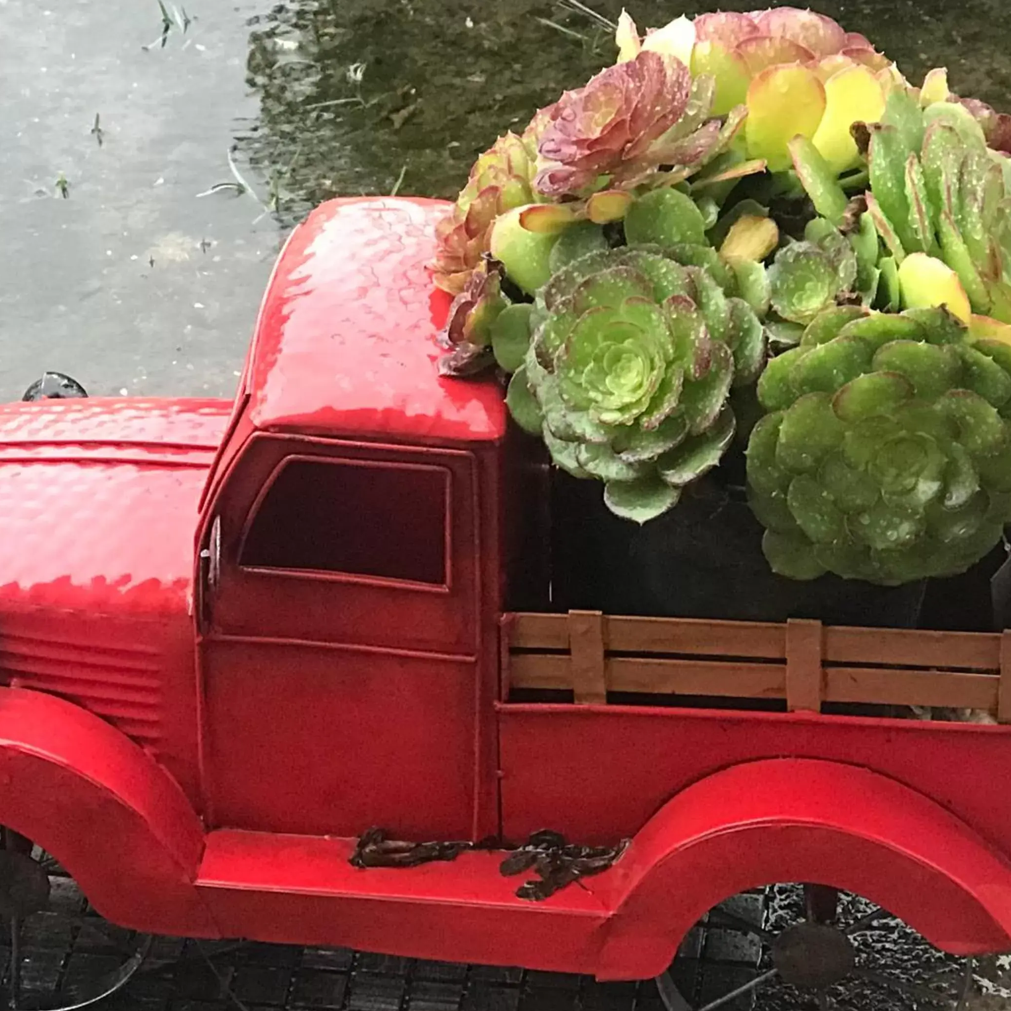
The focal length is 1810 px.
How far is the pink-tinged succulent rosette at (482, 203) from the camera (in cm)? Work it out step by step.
Endpoints: (532, 155), (434, 276)
Actual size: about 4.9 cm
Size in pixels = sqrt((532 - 434)^2 + (276 - 155)^2) = 156 px
Distance from the camera = focal length * actual size / size in pixels = 1810 * 4.9 / 156 = 56.9 cm
